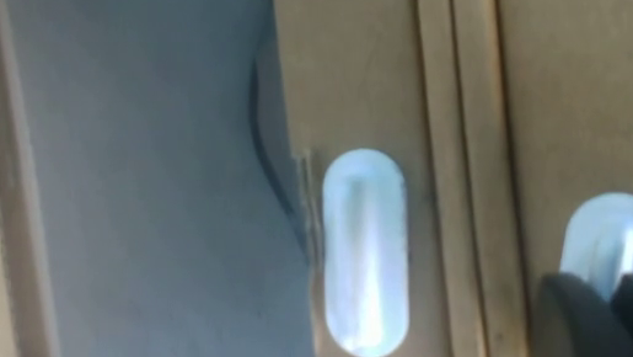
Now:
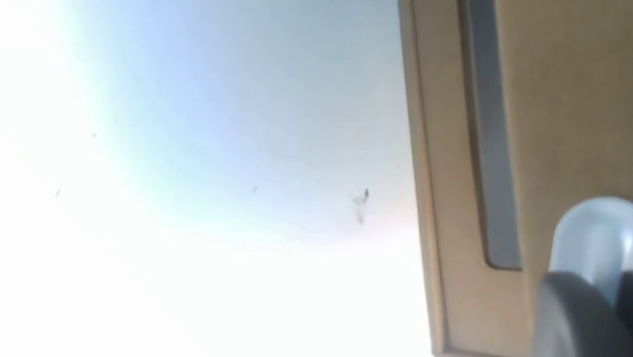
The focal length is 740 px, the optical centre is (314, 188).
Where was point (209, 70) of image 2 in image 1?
out of view
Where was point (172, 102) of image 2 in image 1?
out of view
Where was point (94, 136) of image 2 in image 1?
out of view
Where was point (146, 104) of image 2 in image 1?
out of view
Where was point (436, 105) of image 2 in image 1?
out of view
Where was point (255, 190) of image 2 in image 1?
out of view
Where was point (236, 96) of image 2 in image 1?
out of view
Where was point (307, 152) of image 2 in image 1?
out of view
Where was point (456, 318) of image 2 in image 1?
out of view
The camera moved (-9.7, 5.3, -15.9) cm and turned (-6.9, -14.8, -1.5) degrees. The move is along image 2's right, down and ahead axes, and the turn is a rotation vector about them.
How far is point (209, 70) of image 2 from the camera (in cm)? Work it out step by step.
Same point in image 1: out of view, so can't triangulate
Depth ≈ 27.1 cm
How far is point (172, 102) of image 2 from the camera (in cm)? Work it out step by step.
Same point in image 1: out of view, so can't triangulate
Depth ≈ 25.7 cm
